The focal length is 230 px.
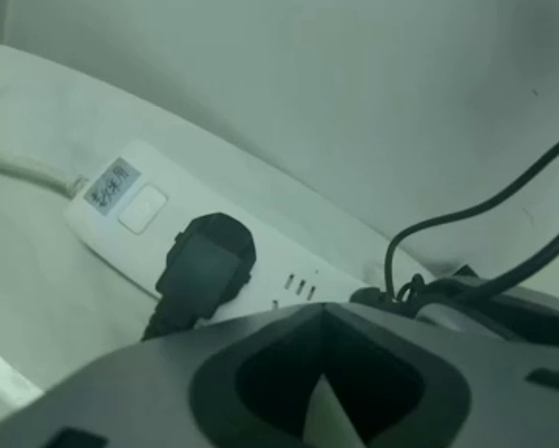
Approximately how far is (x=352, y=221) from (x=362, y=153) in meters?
0.086

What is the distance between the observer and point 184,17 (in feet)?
0.531

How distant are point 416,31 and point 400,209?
0.185 meters

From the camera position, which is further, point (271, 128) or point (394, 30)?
point (271, 128)

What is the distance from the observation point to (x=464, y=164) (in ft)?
0.627

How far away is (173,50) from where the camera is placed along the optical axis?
0.185 meters

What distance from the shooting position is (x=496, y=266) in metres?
0.254

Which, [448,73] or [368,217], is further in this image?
[368,217]

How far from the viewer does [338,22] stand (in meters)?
0.141

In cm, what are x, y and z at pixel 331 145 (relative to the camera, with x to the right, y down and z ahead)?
(5.1, -7.8, 22.0)

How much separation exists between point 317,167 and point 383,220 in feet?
0.337

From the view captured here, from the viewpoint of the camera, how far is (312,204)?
0.256 meters

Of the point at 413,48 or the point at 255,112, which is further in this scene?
the point at 255,112

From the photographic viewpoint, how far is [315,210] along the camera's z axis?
0.255 metres

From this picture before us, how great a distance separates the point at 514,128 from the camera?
150mm

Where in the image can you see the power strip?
(141,213)

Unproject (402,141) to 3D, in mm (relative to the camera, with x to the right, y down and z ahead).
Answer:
(118, -79, 196)

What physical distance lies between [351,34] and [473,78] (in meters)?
0.118
